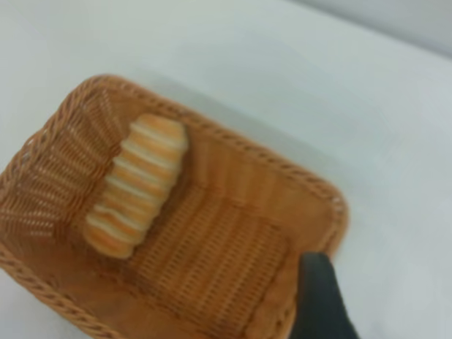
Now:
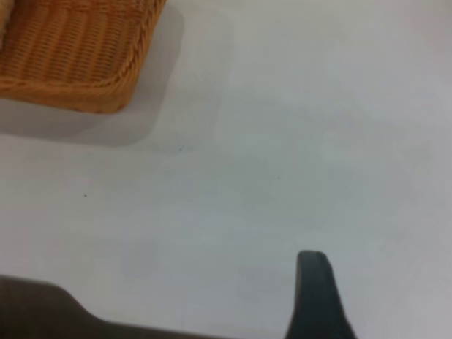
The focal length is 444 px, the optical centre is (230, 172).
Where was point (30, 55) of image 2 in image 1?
[173, 249]
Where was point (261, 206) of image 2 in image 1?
out of view
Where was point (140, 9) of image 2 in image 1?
[299, 229]
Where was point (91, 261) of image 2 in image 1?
out of view
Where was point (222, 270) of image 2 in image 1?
out of view
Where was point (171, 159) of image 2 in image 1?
out of view
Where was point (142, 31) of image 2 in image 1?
[283, 321]
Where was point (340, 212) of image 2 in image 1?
out of view
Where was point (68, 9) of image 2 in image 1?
[225, 199]
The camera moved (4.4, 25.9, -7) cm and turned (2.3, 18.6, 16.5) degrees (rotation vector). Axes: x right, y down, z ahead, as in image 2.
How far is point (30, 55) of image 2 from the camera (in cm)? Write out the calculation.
Match in image 1: (173, 249)
Lens distortion: small
With the camera's turn undone = (173, 249) rotated by (-2.3, -18.6, -16.5) degrees = (46, 312)
Disparity in y = 312 - 55 = 257 px
Pixels from centre = 312 - 172 = 140 px
Depth = (focal length × move down - pixels from centre × move ahead) / disparity = (444 × 25.9 - 140 × (-7)) / 257 = (11499.6 - (-980)) / 257 = 12479.6 / 257 = 48.6 cm
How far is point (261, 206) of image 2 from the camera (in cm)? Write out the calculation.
Match in image 1: out of view, so can't triangulate
Estimated depth ≈ 44.1 cm
